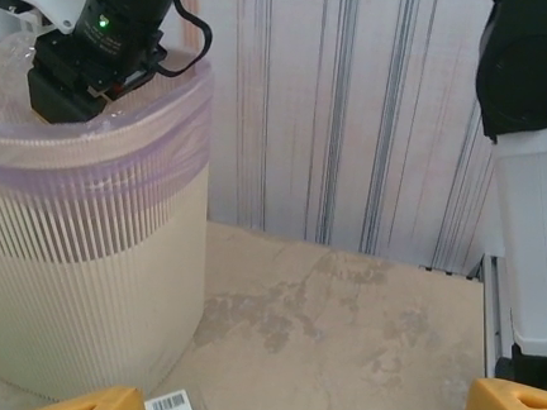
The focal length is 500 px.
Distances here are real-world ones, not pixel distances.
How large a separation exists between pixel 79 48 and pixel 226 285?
1.179 feet

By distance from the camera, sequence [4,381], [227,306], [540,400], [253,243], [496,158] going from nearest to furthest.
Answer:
[540,400] → [496,158] → [4,381] → [227,306] → [253,243]

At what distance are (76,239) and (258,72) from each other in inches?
16.92

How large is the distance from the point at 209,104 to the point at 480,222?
0.46 meters

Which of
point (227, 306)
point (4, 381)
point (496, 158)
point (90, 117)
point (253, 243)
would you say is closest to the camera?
point (496, 158)

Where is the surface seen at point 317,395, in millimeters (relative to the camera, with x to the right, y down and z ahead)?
(46, 201, 511)

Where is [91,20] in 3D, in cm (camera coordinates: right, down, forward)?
(-13.6, -13.8, 38.0)

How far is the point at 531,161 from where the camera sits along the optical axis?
1.053 feet

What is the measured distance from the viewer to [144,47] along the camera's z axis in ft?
1.33

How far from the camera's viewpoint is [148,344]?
472 millimetres

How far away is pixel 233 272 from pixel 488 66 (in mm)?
461

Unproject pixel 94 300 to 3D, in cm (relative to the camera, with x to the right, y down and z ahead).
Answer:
(-14.5, 7.7, 40.3)

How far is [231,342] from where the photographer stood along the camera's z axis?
57.1cm

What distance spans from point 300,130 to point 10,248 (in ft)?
1.50

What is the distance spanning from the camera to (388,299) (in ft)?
2.11

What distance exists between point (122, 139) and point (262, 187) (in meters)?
0.48

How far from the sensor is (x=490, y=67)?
296mm

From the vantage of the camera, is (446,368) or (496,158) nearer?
(496,158)

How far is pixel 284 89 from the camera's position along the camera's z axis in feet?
2.35

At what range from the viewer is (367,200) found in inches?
29.73

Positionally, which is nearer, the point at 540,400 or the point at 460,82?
the point at 540,400

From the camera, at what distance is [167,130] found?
383mm
